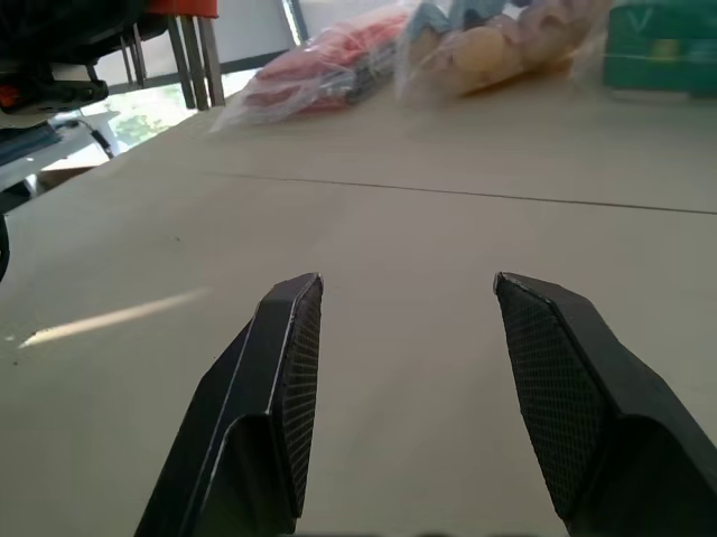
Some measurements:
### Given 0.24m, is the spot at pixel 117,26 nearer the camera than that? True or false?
true

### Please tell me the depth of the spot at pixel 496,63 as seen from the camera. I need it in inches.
17.7in

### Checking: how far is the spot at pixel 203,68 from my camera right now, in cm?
18.5cm

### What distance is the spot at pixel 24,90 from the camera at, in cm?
18.4cm

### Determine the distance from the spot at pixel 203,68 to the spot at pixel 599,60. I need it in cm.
36.9cm

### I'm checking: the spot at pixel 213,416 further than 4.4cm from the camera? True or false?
true

